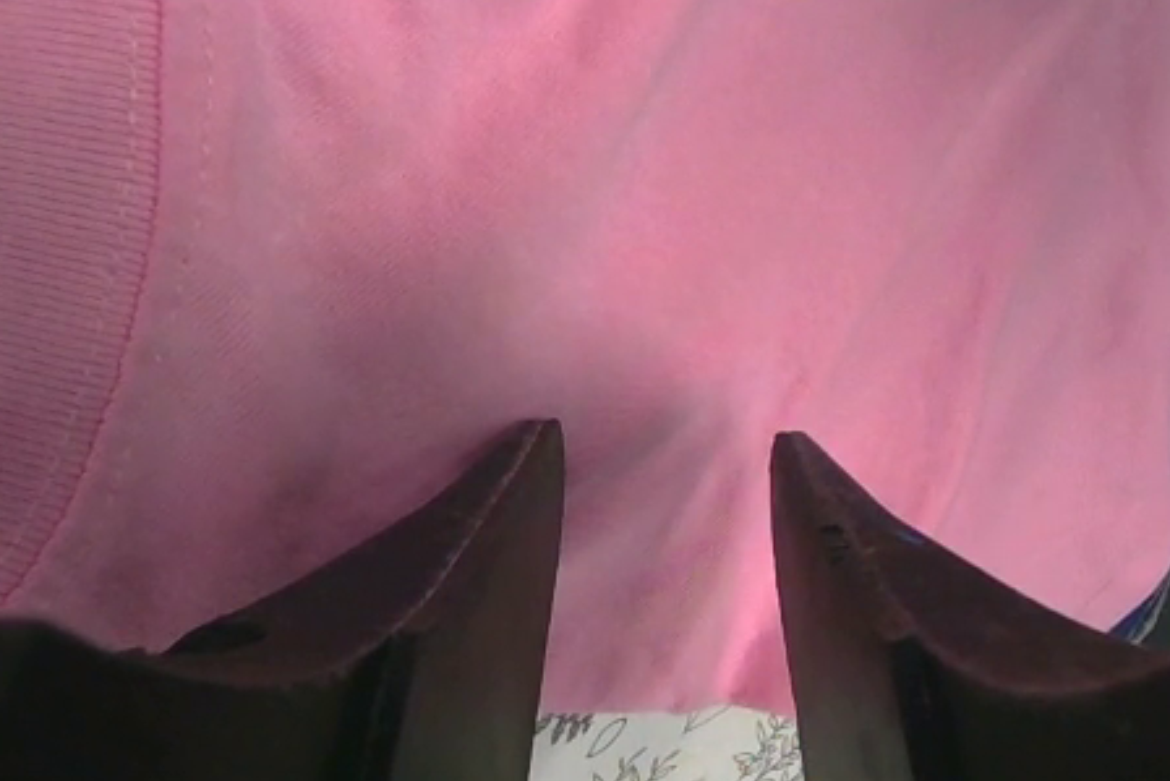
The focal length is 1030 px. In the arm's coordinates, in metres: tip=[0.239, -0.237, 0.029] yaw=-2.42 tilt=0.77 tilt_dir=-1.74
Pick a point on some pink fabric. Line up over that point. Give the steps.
Pink fabric: at (682, 74)
Spot straight below the gripper: (633, 429)
Error right in the picture ≈ 0.010 m
Error up in the picture ≈ 0.051 m
Picture right, in the arm's axes = (cos(yaw), sin(yaw)) = (cos(-2.42), sin(-2.42)) = (-0.751, -0.661)
Picture up, in the arm's axes = (-sin(yaw), cos(yaw)) = (0.661, -0.751)
Move = error right × picture right + error up × picture up = 0.010 × (-0.751, -0.661) + 0.051 × (0.661, -0.751) = (0.026, -0.045) m
New position = tip + move = (0.239, -0.237) + (0.026, -0.045) = (0.265, -0.282) m
Distance to move = √(0.026² + (-0.045)²) = 0.052 m
Lined up already (within 0.02 m)? 0.052 ≥ 0.02, so no
